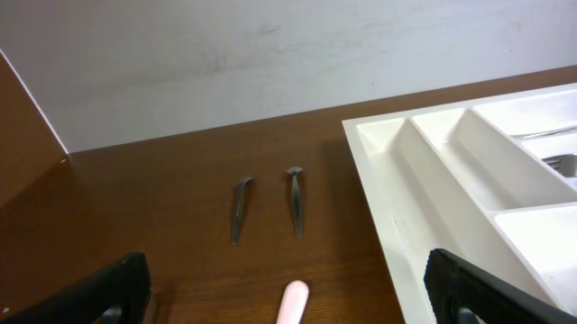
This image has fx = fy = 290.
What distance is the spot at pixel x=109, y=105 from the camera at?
609 millimetres.
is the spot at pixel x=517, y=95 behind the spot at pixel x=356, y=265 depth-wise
Yes.
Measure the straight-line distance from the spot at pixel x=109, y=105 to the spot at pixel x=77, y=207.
245 millimetres.
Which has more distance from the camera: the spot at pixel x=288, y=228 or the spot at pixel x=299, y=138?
The spot at pixel x=299, y=138.
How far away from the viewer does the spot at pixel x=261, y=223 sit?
353 millimetres.
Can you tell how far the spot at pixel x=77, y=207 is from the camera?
461 millimetres.
